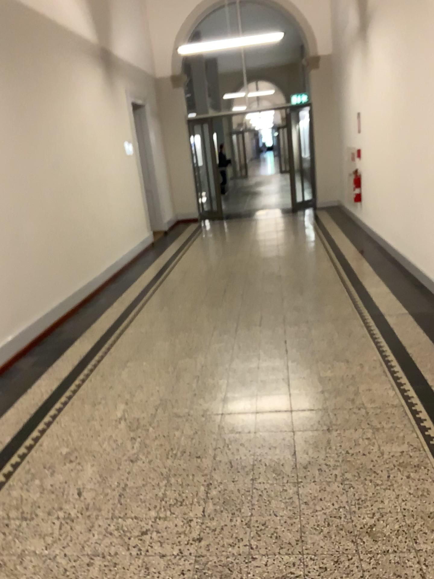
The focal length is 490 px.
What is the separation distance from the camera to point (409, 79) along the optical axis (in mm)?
4602

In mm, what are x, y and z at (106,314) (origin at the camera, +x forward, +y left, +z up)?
(4809, 1102, -262)

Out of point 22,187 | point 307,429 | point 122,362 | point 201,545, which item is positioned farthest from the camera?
point 22,187

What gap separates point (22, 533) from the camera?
2064 millimetres

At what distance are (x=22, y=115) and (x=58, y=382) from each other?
2557 millimetres

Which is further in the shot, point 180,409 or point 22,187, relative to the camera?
point 22,187

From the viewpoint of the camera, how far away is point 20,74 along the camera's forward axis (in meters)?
4.47

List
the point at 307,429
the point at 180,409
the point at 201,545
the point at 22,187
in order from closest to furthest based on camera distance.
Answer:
the point at 201,545, the point at 307,429, the point at 180,409, the point at 22,187

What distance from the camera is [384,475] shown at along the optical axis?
7.04 ft

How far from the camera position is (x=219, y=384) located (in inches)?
124

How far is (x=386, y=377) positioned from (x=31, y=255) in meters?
3.15

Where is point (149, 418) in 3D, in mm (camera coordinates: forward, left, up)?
(2842, 401, -762)

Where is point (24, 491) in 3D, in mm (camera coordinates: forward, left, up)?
(2340, 927, -975)

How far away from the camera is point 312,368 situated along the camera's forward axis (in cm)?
322

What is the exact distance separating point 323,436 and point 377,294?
7.58 feet

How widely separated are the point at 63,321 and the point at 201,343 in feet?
5.49

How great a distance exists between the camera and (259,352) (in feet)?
11.6

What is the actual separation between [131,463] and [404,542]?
1.30 m

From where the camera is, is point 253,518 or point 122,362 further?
point 122,362

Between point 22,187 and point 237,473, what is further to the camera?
point 22,187

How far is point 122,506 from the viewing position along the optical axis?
2148 mm

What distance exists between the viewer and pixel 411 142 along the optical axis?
464 centimetres

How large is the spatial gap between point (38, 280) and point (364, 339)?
288 cm
